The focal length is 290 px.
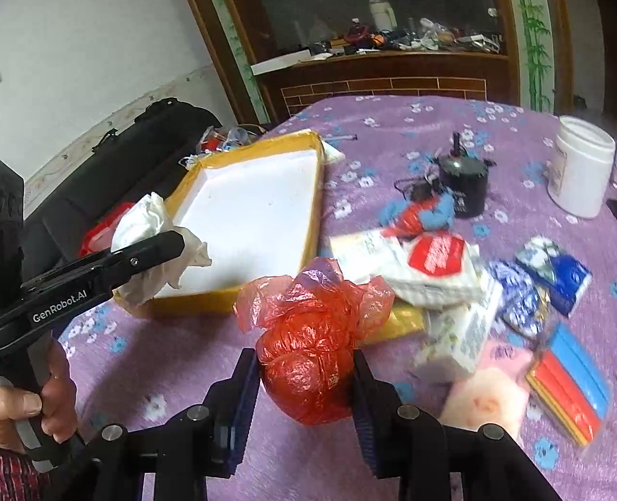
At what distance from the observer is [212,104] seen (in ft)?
5.490

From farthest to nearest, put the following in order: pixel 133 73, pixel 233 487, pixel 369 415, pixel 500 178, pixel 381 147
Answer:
pixel 133 73 > pixel 381 147 > pixel 500 178 > pixel 233 487 > pixel 369 415

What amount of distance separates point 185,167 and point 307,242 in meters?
1.159

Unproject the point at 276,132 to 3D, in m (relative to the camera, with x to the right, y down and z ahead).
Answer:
(-0.068, -0.264, 0.617)

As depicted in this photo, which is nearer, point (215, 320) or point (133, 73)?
point (215, 320)

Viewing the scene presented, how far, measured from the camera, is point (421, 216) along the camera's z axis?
0.259m

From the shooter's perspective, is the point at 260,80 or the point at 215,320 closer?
the point at 215,320

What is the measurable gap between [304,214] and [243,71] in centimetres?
159.8

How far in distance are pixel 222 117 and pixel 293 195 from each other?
65.40 inches

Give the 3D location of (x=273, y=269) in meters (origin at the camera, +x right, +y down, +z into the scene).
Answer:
(-0.037, 0.020, 0.304)

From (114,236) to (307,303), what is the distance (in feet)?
0.511

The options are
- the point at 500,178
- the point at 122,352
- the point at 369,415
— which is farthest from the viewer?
the point at 500,178

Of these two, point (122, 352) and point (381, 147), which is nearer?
point (122, 352)

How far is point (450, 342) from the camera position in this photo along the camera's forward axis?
15.0cm

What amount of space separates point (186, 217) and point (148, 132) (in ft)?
3.484

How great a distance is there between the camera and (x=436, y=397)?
16.9cm

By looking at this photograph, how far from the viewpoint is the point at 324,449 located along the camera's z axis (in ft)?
0.533

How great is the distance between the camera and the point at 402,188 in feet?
1.179

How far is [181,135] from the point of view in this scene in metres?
1.286

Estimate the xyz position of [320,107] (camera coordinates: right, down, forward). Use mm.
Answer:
(34, -386, 724)

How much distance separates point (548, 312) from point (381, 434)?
200 millimetres

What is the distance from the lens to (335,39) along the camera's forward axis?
1.190 m

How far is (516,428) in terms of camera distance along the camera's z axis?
117mm
